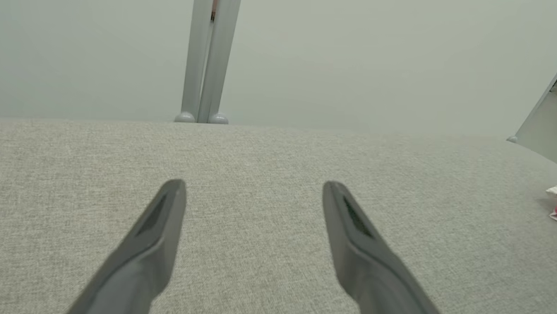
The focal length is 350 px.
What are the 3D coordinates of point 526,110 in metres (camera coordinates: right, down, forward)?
(0.735, -0.137, 1.094)

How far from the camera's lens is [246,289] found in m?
0.184

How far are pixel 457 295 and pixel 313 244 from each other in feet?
0.318

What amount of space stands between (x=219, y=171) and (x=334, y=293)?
0.129 meters

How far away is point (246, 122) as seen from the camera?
0.729 metres

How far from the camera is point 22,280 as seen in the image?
15.0 centimetres

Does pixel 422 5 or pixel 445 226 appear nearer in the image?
pixel 445 226

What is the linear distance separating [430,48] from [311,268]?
2.455 feet

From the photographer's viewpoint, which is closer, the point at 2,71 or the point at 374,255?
the point at 374,255

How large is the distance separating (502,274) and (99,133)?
33.8 cm

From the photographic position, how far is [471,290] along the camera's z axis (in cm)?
23.6

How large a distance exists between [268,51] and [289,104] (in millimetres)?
129

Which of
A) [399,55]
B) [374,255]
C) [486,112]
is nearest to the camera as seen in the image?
[374,255]

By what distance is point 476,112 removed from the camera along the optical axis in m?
1.006

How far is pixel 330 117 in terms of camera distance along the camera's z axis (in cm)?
81.1

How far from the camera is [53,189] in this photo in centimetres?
20.6

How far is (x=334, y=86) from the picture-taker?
76.8 cm

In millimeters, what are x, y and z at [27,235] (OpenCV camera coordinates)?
(-137, 43, 172)

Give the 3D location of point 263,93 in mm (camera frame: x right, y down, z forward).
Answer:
(-31, -129, 709)

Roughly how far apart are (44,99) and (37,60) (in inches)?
2.58

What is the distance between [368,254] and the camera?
0.078m

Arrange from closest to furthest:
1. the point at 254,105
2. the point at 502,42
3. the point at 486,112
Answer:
the point at 254,105, the point at 502,42, the point at 486,112

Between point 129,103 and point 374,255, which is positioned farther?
point 129,103
